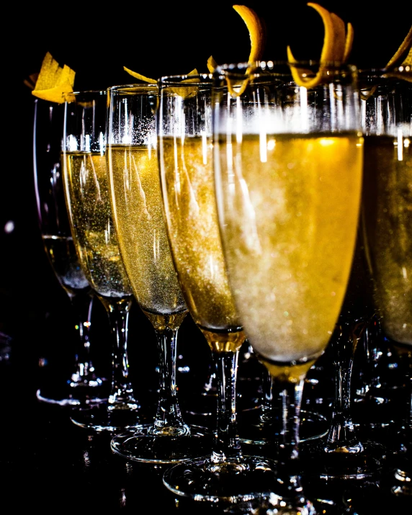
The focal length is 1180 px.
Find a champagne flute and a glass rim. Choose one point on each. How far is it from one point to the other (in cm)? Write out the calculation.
Champagne flute: pixel (391, 229), depth ≈ 46.0 cm
Glass rim: pixel (279, 63), depth ≈ 44.0 cm
Gap in the image plane ≈ 7.6 cm
Depth gap = 46.0 - 44.0 = 2.0 cm
Total distance = √(gap in the image plane² + depth gap²) = √(7.6² + 2.0²) = 7.9 cm
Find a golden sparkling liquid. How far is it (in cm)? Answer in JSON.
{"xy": [291, 235], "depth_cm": 42.7}
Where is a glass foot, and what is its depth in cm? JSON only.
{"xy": [222, 479], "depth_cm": 48.5}
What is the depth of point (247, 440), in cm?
57.3
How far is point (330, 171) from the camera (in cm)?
42.8
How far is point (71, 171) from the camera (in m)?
0.631
